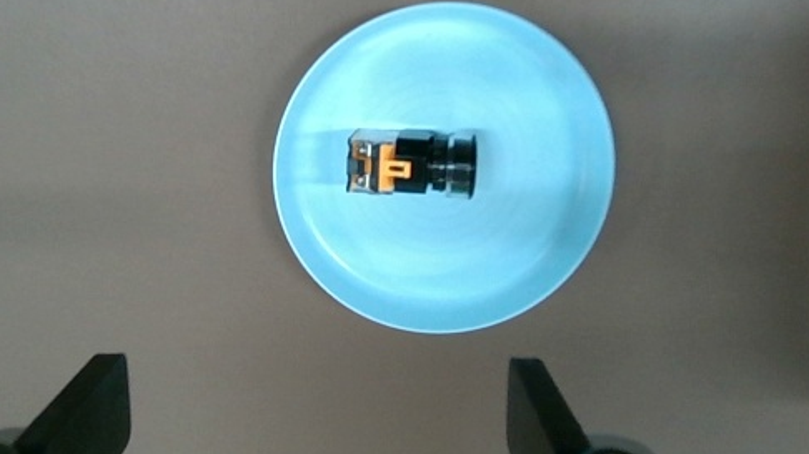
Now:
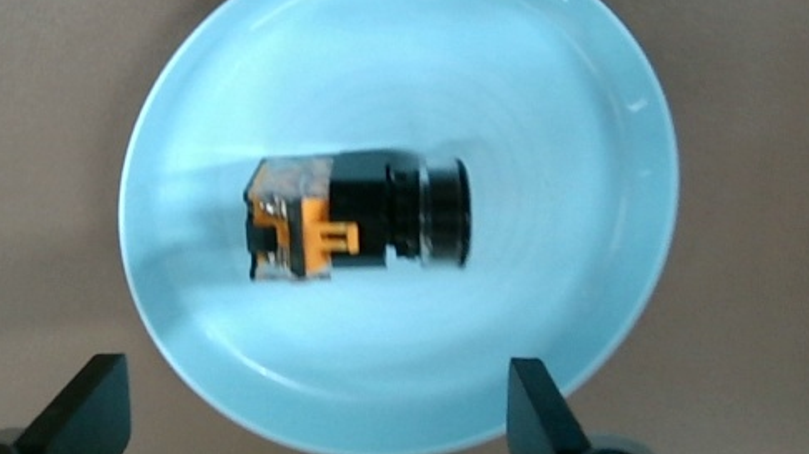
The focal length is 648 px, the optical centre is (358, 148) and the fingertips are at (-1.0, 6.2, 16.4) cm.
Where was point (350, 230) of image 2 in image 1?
[406, 165]
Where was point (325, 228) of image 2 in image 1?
[392, 163]
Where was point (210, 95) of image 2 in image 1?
[332, 88]
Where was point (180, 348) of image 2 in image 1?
[297, 238]
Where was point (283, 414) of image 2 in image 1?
[351, 293]
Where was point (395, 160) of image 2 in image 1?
[436, 133]
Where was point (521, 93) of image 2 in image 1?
[518, 103]
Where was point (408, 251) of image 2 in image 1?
[439, 186]
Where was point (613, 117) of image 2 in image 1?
[575, 122]
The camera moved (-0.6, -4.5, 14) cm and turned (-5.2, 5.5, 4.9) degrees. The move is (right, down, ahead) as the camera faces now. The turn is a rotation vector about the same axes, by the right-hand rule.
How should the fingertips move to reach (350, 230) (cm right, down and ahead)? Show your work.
Same point in image 1: (406, 165)
Lens distortion: small
With the camera's turn undone = (406, 165) rotated by (5.2, -5.5, -4.9) degrees = (343, 105)
Disparity in y = 105 − 230 = -125 px
Pixels from centre = 105 − 148 = -43 px
Depth = (focal length × move down − pixels from centre × move ahead) ÷ disparity = (648 × (-4.5) − (-43) × 14) ÷ (-125) = (-2916 − (-602)) ÷ (-125) = -2314 ÷ (-125) = 18.5 cm
Right of the camera = (x − centre x) × depth ÷ focal length = (350 − 358) × 18.5 ÷ 648 = -0.2 cm
Down from the camera = (y − centre y) × depth ÷ focal length = (230 − 148) × 18.5 ÷ 648 = 2.3 cm
Offset = (right, down, depth) − fingertips = (-0.2, 2.3, 18.5) − (-1.0, 6.2, 16.4) = (0.8, -3.9, 2.1) cm
Between the fingers? no
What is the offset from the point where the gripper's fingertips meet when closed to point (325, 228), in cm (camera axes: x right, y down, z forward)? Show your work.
Same point in image 1: (392, 163)
Lens distortion: small
With the camera's turn undone = (392, 163) rotated by (5.2, -5.5, -4.9) degrees = (328, 104)
Disparity in y = 104 − 228 = -124 px
Pixels from centre = 104 − 148 = -44 px
Depth = (focal length × move down − pixels from centre × move ahead) ÷ disparity = (648 × (-4.5) − (-44) × 14) ÷ (-124) = (-2916 − (-616)) ÷ (-124) = -2300 ÷ (-124) = 18.5 cm
Right of the camera = (x − centre x) × depth ÷ focal length = (325 − 358) × 18.5 ÷ 648 = -0.9 cm
Down from the camera = (y − centre y) × depth ÷ focal length = (228 − 148) × 18.5 ÷ 648 = 2.3 cm
Offset = (right, down, depth) − fingertips = (-0.9, 2.3, 18.5) − (-1.0, 6.2, 16.4) = (0.1, -3.9, 2.1) cm
Between the fingers? no
